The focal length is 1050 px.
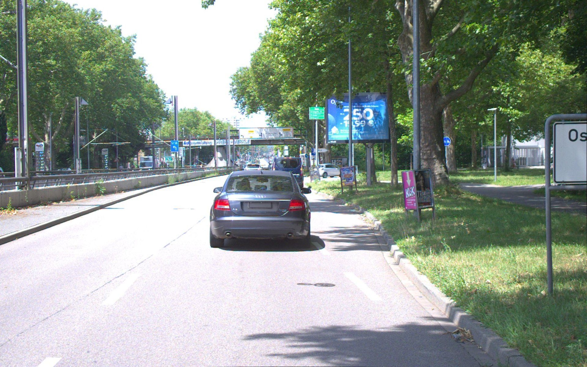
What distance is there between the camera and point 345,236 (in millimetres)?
23543

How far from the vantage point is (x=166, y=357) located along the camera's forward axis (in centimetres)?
856

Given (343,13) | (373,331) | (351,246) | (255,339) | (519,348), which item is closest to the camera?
(519,348)

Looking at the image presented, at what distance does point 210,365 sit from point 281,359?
59 cm

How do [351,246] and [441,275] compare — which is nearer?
[441,275]

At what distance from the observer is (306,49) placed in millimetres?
51470

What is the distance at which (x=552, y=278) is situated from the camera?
12212 millimetres

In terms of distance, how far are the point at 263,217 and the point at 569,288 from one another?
7.33m

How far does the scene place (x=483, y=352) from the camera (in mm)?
8966

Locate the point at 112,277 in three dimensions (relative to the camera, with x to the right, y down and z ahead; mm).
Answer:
(-2471, 1335, 14411)

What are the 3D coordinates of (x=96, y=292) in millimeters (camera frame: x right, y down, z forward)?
(-2384, 1371, 12821)

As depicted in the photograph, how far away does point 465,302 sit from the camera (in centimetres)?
1069

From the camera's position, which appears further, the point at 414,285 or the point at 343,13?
the point at 343,13

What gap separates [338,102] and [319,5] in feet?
22.2

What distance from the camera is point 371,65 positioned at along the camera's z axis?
56164mm

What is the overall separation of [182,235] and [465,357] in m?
15.0

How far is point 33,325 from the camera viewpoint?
10162 millimetres

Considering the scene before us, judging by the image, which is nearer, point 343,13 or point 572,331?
point 572,331

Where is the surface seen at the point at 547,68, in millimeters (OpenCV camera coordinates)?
(15801, -6863, 64701)

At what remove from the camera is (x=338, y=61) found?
164 feet

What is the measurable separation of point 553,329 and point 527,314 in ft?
1.48

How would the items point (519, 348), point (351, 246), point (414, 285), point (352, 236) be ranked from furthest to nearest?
point (352, 236) → point (351, 246) → point (414, 285) → point (519, 348)

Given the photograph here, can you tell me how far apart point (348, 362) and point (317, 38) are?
4250cm
